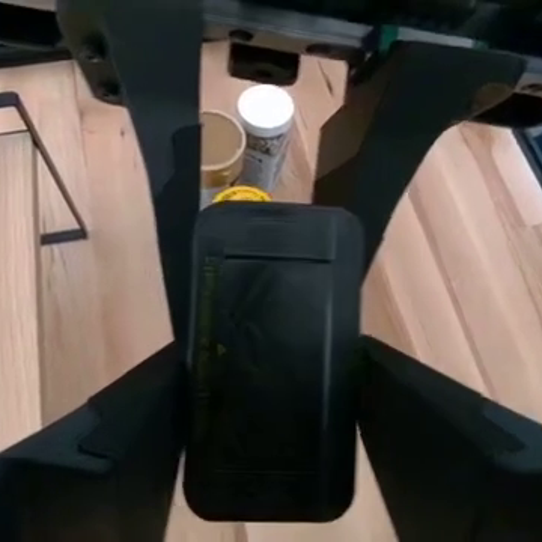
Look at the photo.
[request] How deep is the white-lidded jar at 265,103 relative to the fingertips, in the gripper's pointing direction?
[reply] 12.4 in from the fingertips.
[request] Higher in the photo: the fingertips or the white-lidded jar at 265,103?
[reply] The white-lidded jar at 265,103 is higher in the photo.
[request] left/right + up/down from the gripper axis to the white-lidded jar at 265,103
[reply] Shift 0.6 in right and 2.1 in up.
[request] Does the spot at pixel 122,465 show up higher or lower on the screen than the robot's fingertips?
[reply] The spot at pixel 122,465 is lower in the picture.
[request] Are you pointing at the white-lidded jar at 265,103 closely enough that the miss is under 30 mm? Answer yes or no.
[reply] No
